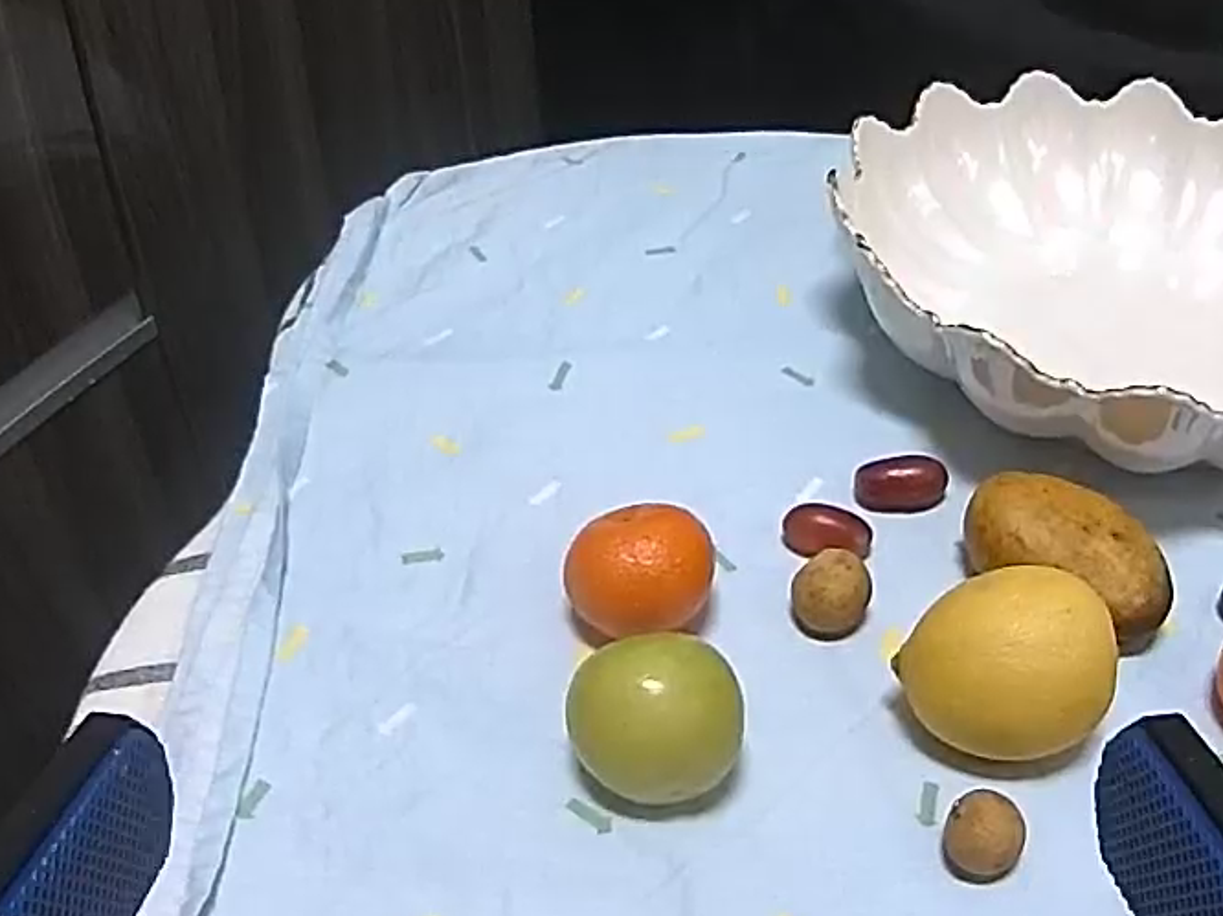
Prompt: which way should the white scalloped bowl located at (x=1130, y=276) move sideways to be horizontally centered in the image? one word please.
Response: Left.

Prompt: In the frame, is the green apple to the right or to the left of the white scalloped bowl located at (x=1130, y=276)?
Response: Left.

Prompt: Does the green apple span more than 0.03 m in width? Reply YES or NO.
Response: YES.

